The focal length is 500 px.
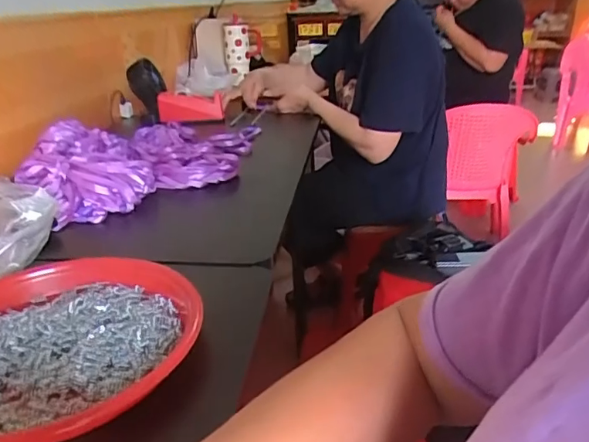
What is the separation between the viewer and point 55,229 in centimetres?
65.8

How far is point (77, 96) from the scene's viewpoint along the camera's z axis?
115.7 centimetres

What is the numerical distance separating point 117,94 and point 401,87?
66.9 centimetres

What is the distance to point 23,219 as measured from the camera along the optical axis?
0.552 metres

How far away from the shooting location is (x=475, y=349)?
302 mm

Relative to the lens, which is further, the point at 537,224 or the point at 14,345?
the point at 14,345

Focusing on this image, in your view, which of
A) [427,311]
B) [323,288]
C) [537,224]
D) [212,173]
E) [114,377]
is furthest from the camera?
[323,288]

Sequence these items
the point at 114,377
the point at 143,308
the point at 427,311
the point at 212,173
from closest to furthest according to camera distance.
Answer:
1. the point at 427,311
2. the point at 114,377
3. the point at 143,308
4. the point at 212,173

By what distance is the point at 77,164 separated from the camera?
2.383 feet

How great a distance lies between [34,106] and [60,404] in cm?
97.0

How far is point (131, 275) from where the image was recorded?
0.521 m

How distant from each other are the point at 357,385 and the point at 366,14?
1110mm

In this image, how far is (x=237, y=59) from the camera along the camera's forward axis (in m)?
1.783

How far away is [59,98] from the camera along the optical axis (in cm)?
115.0

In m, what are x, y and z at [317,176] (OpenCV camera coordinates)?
(0.069, -0.131, 1.483)

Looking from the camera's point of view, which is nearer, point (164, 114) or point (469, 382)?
point (469, 382)

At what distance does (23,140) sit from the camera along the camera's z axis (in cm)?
123.3

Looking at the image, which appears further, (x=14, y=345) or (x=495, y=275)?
(x=14, y=345)

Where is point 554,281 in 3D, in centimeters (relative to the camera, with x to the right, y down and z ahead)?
(13.3, 3.1, 25.3)

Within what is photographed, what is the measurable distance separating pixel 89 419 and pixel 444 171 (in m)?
1.156

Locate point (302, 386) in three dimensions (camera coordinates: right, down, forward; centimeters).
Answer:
(0.5, 10.5, 32.0)

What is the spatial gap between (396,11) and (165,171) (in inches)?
30.51

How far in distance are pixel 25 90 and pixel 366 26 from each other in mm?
811
